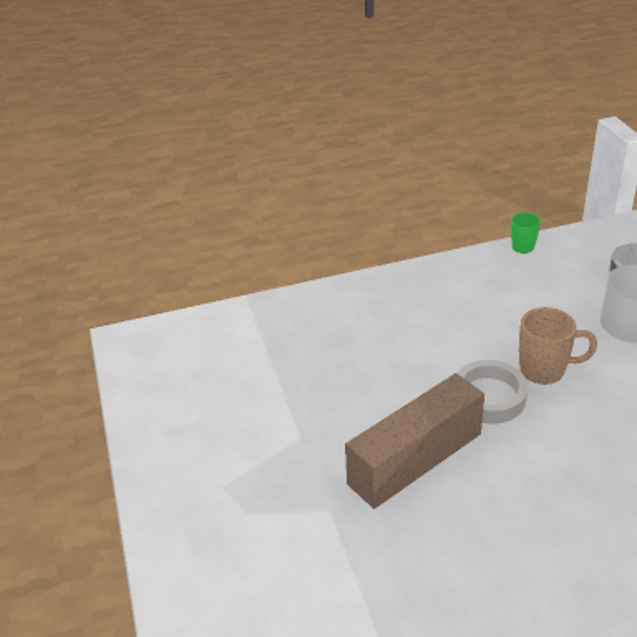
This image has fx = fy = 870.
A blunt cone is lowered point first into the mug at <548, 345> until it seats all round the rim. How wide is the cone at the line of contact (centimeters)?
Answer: 6
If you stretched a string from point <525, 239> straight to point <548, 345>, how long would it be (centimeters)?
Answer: 32
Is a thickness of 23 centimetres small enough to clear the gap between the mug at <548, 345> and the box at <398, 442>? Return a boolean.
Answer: False
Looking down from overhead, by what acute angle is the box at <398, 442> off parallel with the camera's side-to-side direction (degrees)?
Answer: 38
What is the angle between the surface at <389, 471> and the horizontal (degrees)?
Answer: 90
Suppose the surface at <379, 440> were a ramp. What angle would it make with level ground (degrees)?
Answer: 0
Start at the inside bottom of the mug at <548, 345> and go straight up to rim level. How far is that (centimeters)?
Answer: 8
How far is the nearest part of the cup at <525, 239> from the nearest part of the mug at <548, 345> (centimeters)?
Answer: 24
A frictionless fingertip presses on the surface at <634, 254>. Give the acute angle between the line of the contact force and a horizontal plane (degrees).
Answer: 90
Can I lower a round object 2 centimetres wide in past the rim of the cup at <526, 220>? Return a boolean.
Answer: True
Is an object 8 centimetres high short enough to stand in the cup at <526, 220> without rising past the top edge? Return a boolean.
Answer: False
